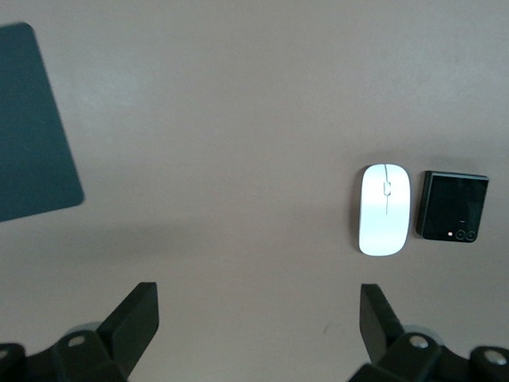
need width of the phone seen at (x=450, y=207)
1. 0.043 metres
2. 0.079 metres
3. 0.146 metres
2. 0.079 metres
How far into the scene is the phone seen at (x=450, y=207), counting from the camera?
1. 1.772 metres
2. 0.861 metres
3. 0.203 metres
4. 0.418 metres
4. 0.418 metres
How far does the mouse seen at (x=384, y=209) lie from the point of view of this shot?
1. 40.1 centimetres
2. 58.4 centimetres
1. 40.1 centimetres
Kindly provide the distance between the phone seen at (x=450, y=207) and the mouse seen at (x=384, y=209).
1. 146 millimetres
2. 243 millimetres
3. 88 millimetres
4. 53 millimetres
3. 88 millimetres
